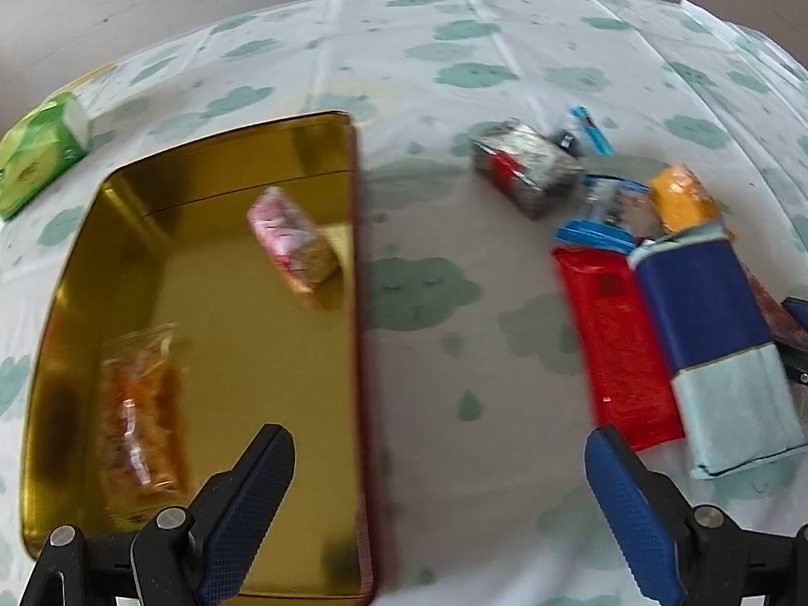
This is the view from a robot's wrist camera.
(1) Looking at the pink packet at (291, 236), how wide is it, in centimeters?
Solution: 2.7 centimeters
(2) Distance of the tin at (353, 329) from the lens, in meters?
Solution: 0.146 meters
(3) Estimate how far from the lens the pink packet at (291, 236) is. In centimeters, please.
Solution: 19.1 centimeters
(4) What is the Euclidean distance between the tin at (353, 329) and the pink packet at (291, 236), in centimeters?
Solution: 7.3 centimeters
